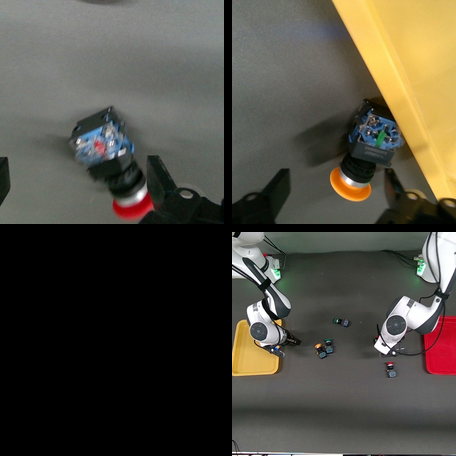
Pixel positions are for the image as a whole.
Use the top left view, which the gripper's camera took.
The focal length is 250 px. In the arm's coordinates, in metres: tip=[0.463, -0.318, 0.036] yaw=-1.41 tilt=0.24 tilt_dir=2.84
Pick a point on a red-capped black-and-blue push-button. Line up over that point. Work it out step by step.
Red-capped black-and-blue push-button: at (108, 161)
Where the gripper would land: (80, 167)
Error right in the image ≈ 0.020 m
Error up in the image ≈ 0.007 m
Image right, in the arm's axes = (cos(yaw), sin(yaw)) = (cos(-1.41), sin(-1.41)) = (0.160, -0.987)
Image up, in the arm's axes = (-sin(yaw), cos(yaw)) = (0.987, 0.160)
Move = error right * image right + error up * image up = 0.020 * (0.160, -0.987) + 0.007 * (0.987, 0.160) = (0.010, -0.019) m
Goal = tip + move = (0.463, -0.318) + (0.010, -0.019) = (0.473, -0.337) m
Distance to move = sqrt(0.010^2 + (-0.019)^2) = 0.021 m
Lined up already (within 0.02 m)? 0.021 >= 0.02, so no
